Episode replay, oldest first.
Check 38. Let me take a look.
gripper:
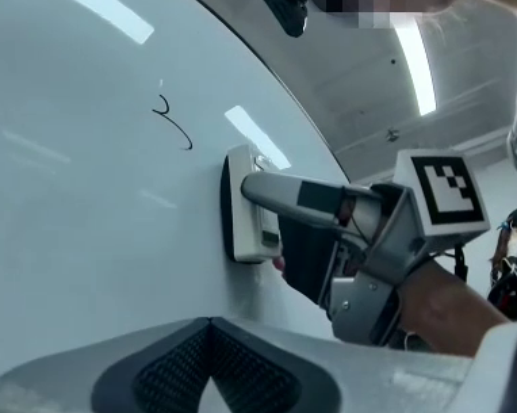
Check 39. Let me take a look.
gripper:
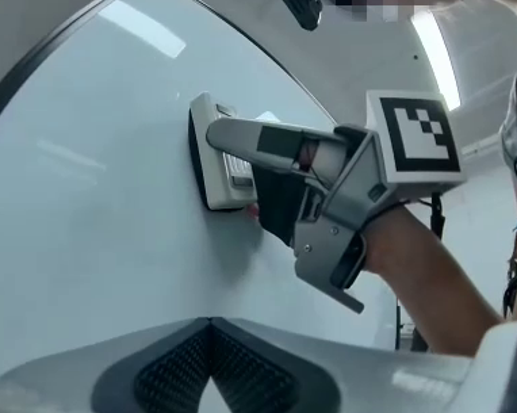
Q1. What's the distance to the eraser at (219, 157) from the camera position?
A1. About 170 mm from the camera.

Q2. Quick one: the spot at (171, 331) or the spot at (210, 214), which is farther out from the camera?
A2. The spot at (210, 214) is farther.

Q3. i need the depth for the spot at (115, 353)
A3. It's about 51 mm away.

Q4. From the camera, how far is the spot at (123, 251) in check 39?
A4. About 126 mm from the camera.

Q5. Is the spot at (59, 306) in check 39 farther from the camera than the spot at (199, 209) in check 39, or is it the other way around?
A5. The spot at (199, 209) in check 39 is further away.

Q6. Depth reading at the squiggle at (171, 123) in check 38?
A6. 168 mm from the camera.

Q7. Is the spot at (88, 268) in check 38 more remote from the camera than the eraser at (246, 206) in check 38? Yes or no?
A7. No

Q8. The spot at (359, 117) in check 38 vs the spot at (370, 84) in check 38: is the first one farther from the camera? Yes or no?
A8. Yes

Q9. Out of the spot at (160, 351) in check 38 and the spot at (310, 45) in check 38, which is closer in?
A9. The spot at (160, 351) in check 38 is nearer the lens.

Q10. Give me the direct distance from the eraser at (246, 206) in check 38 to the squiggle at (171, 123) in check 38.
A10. My estimate is 103 mm.

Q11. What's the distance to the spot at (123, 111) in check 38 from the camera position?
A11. Estimated at 130 mm.

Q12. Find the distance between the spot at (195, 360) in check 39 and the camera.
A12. I'd estimate 78 mm.

